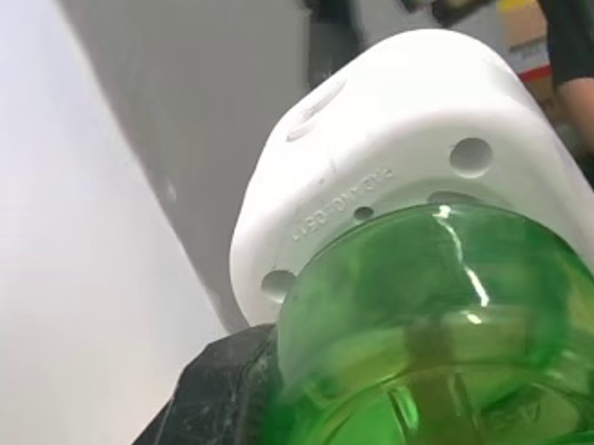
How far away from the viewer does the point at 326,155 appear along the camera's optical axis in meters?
0.10

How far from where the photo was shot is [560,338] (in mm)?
65

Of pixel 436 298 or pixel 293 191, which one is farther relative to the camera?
pixel 293 191

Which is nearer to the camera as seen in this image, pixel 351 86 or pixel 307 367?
pixel 307 367

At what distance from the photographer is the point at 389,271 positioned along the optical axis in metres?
0.08

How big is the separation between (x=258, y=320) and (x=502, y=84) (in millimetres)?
47

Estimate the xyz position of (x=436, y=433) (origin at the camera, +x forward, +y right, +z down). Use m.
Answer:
(0.070, 0.014, 0.021)

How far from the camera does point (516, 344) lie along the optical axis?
6.5 cm

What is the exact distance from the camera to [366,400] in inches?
2.70

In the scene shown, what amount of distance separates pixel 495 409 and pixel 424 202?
33 mm

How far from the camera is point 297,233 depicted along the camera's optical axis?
0.10 m

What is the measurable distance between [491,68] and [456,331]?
49 mm

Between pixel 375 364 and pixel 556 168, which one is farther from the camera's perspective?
pixel 556 168

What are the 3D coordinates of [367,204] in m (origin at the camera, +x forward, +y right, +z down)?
(0.095, 0.009, -0.002)

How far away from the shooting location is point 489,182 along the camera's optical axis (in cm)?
9.2

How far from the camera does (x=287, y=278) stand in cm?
10.1

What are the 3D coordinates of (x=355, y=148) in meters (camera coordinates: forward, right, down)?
(0.094, 0.008, -0.010)

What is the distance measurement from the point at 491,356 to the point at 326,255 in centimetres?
2.8

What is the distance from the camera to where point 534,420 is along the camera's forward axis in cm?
6.8
